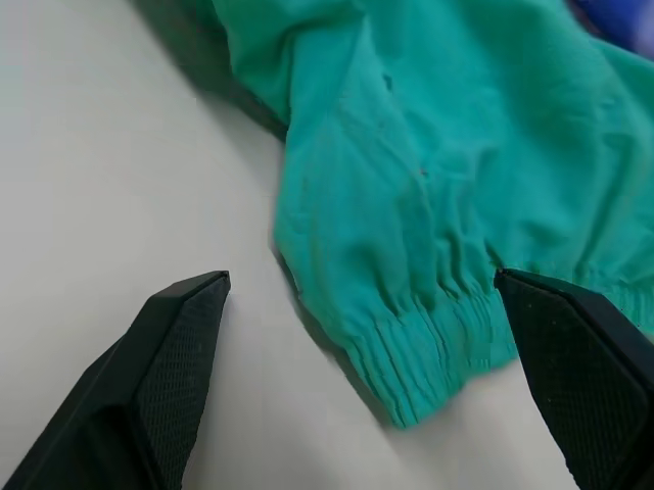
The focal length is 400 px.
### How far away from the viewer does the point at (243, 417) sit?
9.6 cm

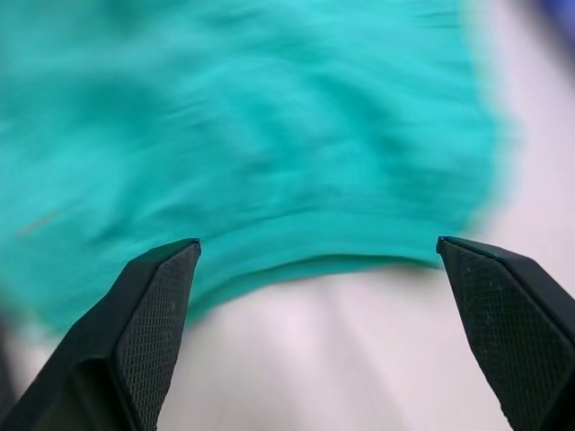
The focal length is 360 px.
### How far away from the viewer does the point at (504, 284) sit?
7.3 cm

